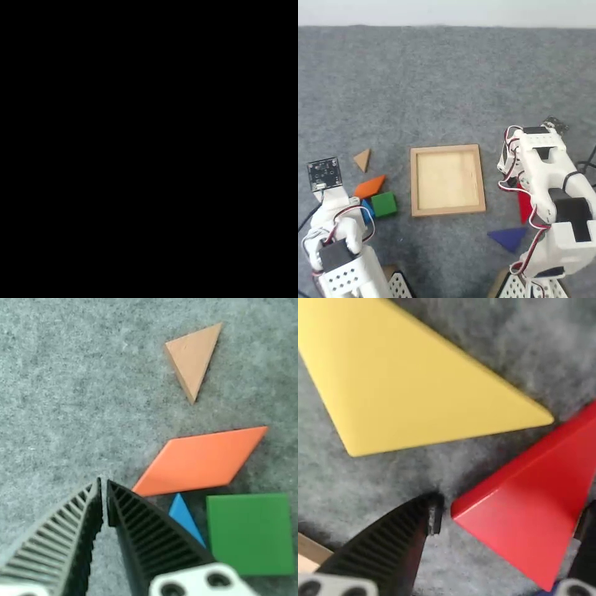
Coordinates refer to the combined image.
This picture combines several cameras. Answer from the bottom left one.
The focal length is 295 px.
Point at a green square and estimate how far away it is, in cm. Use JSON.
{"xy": [250, 531], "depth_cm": 13.4}
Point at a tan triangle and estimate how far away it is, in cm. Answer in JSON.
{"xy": [192, 356], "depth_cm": 15.8}
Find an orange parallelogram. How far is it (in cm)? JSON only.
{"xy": [202, 461], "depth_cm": 13.7}
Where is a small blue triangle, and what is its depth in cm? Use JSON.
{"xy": [184, 517], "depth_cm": 13.4}
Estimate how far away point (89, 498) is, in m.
0.110
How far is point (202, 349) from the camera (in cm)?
15.8
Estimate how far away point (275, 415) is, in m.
0.152
